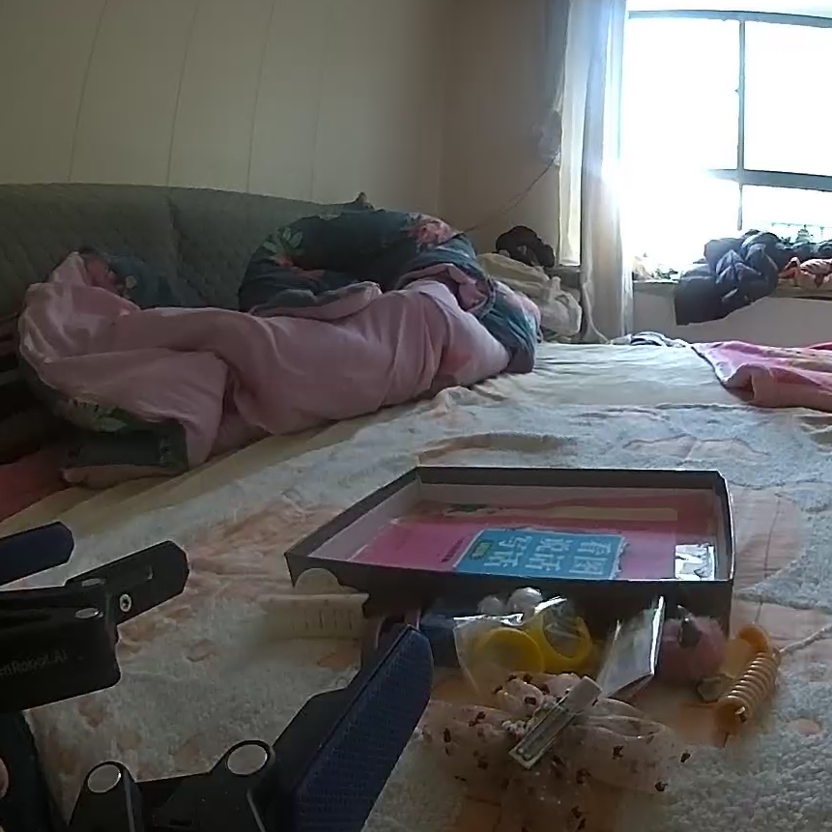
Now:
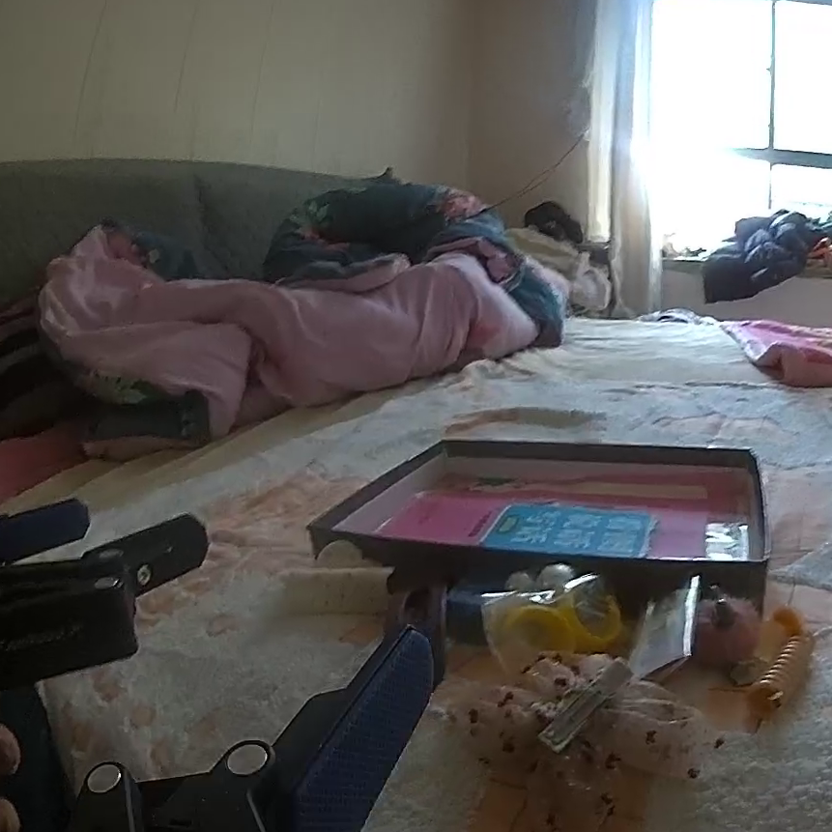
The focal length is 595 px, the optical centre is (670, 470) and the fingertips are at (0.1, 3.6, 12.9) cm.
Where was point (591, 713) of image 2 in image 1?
[560, 730]
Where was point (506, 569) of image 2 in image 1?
[478, 593]
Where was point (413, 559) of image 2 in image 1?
[387, 585]
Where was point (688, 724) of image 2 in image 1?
[654, 739]
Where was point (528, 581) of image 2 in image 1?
[498, 604]
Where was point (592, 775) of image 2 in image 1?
[563, 790]
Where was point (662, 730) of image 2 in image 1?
[629, 745]
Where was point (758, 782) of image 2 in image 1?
[725, 794]
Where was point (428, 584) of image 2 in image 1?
[402, 609]
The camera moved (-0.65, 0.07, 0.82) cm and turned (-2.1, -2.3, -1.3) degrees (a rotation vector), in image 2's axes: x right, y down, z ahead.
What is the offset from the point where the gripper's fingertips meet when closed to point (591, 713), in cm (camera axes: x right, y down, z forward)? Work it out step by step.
Same point in image 1: (560, 730)
Lens distortion: too large to triangulate
Depth ≈ 21.1 cm
Right of the camera ≈ -3.0 cm
Down from the camera ≈ 9.2 cm
Offset = (right, down, depth) − fingertips = (-3.0, 9.2, 21.1) − (0.1, 3.6, 12.9) = (-3.1, 5.6, 8.2) cm
Would the fingertips close on that exact spot? no
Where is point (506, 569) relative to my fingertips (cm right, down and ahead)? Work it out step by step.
Same point in image 1: (478, 593)
Lens distortion: small
With the camera's turn undone = (478, 593) rotated by (2.1, 2.3, 1.3) degrees = (503, 565)
Shift in y = 565 − 569 = -4 px, too small to triangulate
Depth ≈ 33.2 cm
Right of the camera ≈ -9.5 cm
Down from the camera ≈ 5.7 cm
Offset = (right, down, depth) − fingertips = (-9.5, 5.7, 33.2) − (0.1, 3.6, 12.9) = (-9.6, 2.1, 20.3) cm
Would the fingertips close on that exact spot? no
